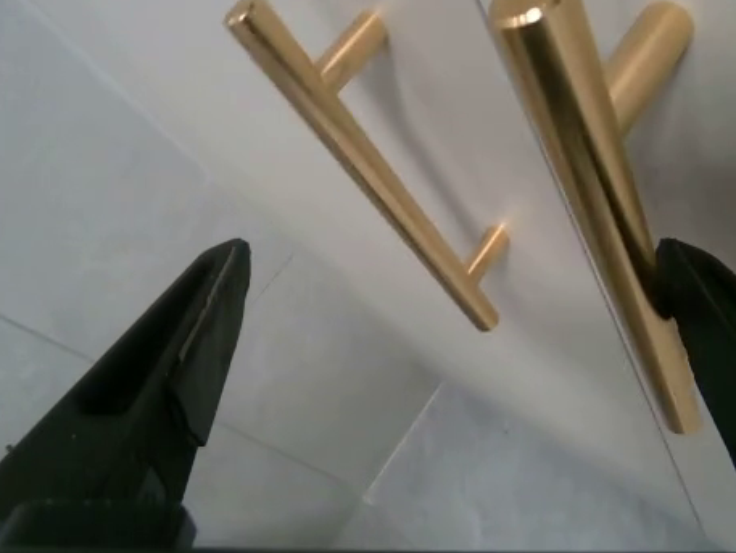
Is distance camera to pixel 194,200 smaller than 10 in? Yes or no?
no
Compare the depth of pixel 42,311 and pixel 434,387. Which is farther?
pixel 434,387
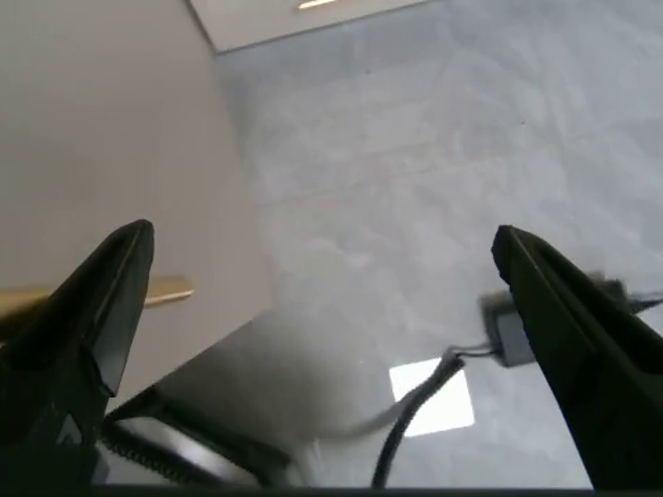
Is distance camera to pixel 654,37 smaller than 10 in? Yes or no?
no
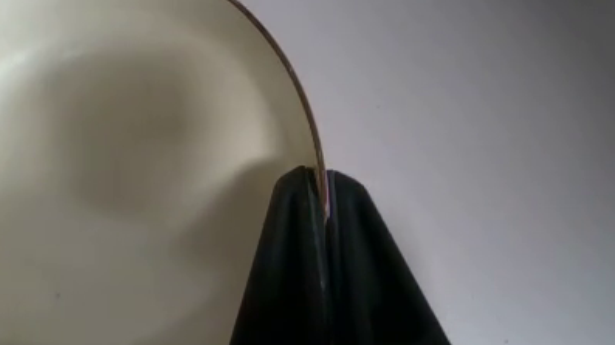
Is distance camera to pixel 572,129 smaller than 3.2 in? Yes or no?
no
